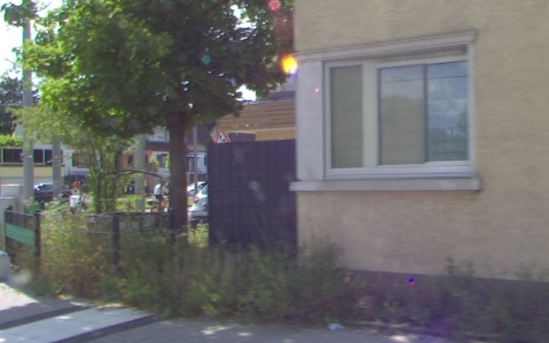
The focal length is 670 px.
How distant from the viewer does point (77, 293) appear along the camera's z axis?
852 centimetres

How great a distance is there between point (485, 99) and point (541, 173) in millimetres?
897

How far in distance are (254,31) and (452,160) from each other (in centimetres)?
480

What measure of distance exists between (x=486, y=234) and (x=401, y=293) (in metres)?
1.03

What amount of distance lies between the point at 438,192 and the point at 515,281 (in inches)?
44.9

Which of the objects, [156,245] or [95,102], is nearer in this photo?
[156,245]

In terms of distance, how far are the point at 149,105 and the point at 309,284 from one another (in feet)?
15.4

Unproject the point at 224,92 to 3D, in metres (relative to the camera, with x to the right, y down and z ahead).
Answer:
(-0.76, -1.21, 10.93)

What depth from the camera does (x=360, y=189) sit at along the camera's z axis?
286 inches

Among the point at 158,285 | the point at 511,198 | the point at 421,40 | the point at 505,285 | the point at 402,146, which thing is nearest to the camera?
the point at 505,285

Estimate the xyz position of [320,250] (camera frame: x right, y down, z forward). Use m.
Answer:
(0.53, 0.86, 7.57)

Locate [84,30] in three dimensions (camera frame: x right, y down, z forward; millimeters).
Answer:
(-2791, -2025, 10525)

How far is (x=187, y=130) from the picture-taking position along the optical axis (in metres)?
12.3

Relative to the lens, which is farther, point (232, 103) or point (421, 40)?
point (232, 103)

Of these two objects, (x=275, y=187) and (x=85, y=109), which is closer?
(x=275, y=187)

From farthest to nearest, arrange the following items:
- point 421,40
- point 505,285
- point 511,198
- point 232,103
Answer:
point 232,103 → point 421,40 → point 511,198 → point 505,285

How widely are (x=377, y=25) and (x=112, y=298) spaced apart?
410 cm

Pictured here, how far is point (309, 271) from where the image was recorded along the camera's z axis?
6.58 metres

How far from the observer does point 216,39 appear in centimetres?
1082

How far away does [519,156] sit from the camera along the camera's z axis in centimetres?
629

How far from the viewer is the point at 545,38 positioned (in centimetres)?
611

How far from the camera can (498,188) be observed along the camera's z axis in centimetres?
643

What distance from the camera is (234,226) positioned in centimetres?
882
